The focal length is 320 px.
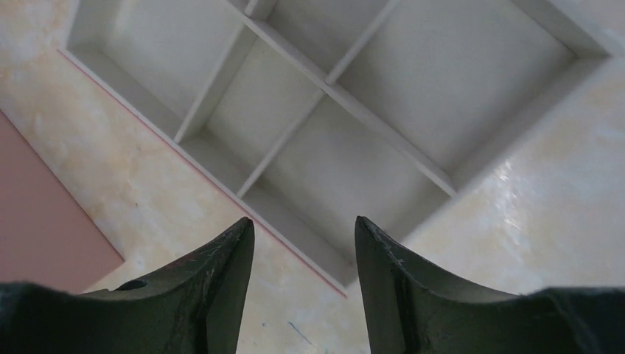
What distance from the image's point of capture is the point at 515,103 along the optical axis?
15.4 centimetres

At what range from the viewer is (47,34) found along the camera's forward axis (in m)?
0.21

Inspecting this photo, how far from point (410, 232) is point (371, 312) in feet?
0.25

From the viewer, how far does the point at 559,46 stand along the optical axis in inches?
5.62

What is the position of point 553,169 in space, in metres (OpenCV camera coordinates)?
(0.122, -0.005, 0.159)

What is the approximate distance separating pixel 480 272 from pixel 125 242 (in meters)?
0.26

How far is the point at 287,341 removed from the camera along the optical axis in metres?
0.25

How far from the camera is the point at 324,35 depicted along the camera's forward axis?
0.17 metres

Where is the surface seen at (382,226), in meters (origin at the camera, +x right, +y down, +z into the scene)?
(0.042, 0.028, 0.193)

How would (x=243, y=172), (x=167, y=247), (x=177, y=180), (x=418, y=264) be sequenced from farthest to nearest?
(x=167, y=247) > (x=177, y=180) > (x=243, y=172) > (x=418, y=264)

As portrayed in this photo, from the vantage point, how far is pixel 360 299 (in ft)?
0.71

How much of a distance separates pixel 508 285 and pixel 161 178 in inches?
9.32

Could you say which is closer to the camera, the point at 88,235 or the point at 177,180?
the point at 177,180

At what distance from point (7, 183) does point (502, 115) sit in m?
0.32

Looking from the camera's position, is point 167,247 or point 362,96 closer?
point 362,96

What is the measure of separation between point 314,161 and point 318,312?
4.45 inches

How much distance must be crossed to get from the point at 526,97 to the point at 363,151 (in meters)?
0.08

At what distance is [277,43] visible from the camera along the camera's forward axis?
6.19 inches

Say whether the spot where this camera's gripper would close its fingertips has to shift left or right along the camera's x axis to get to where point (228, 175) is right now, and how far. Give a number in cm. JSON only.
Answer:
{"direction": "left", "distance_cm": 4.7}

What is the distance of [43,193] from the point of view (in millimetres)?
243

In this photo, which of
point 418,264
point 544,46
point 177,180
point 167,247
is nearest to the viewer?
point 418,264

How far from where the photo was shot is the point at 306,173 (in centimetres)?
19.6

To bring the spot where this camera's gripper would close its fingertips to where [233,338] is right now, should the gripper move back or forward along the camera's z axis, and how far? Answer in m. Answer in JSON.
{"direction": "back", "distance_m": 0.039}

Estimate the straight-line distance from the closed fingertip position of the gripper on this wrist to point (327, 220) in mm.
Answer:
55

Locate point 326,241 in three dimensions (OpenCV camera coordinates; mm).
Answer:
(9, 41, 208)

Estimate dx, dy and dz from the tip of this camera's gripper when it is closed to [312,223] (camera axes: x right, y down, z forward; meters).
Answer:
(0.004, 0.008, 0.058)

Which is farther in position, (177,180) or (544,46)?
(177,180)
